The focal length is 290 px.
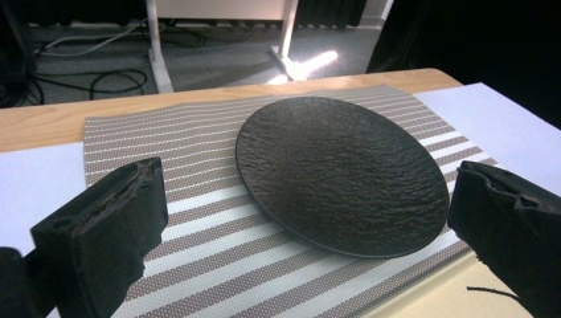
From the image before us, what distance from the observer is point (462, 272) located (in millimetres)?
236

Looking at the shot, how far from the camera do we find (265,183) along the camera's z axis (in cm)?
24.8

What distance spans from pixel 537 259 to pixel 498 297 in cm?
21.9

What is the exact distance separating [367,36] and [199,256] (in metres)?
2.662

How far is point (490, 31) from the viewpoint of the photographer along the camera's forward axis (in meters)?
1.054

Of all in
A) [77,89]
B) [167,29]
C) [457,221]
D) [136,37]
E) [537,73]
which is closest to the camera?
[457,221]

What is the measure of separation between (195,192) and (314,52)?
1.993 meters

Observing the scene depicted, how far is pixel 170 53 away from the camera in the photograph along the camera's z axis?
5.560 feet

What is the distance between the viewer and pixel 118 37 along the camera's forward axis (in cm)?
168.7

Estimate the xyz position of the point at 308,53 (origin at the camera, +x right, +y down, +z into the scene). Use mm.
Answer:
(199, -745, 2023)

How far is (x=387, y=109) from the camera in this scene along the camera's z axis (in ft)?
1.353

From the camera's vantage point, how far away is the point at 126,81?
1427 millimetres

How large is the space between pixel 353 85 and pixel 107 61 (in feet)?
4.984

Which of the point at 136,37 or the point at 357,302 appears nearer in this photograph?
the point at 357,302

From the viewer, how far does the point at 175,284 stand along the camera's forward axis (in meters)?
0.193

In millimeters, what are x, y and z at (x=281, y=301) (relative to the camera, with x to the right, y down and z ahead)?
(0, 98, 197)

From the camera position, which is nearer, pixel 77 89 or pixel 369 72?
pixel 77 89

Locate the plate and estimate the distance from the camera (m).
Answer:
(340,180), 0.279 m
